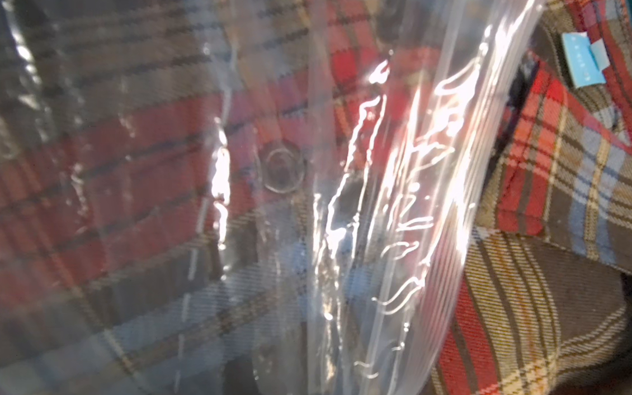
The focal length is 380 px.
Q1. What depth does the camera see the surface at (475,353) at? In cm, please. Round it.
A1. 11 centimeters

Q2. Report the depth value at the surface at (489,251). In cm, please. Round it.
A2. 12 centimeters

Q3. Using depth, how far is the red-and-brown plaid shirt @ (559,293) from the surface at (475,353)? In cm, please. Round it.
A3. 4 centimeters

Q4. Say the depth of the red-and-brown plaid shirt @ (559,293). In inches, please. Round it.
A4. 5 inches

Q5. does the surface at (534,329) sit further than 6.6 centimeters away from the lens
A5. yes

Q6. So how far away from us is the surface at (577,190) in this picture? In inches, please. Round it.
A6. 5 inches

